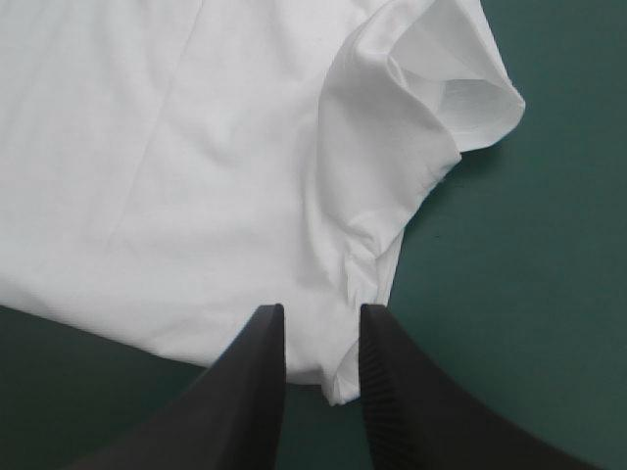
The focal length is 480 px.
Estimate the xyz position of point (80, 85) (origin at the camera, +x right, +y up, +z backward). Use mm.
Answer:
(-142, 78, -299)

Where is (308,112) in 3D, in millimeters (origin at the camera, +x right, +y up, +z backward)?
(-2, 55, -263)

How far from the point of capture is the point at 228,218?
25.7cm

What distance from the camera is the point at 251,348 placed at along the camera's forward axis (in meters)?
0.095

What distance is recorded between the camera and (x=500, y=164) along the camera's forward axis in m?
0.240

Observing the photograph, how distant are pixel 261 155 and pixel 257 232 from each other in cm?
4.4

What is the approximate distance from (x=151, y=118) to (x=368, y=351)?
0.737ft

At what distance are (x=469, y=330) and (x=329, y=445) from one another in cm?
8.2

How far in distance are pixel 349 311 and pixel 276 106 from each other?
0.121 meters

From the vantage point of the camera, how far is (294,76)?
0.272 metres

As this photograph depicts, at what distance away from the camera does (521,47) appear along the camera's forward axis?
25.5 cm

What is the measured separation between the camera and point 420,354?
0.092m

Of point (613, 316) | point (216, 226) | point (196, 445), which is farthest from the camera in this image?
point (216, 226)

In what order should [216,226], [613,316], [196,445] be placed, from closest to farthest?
[196,445], [613,316], [216,226]

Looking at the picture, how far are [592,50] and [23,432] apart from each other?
34.9cm

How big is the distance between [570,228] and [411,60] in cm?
11.1

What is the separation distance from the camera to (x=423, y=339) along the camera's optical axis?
22.5 centimetres

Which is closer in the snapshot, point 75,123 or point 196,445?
point 196,445

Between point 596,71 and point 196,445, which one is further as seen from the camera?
point 596,71

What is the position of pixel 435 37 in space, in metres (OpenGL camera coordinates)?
(0.062, 0.088, -0.246)

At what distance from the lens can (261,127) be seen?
10.55 inches

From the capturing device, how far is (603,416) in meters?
0.203

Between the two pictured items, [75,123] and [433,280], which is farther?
[75,123]
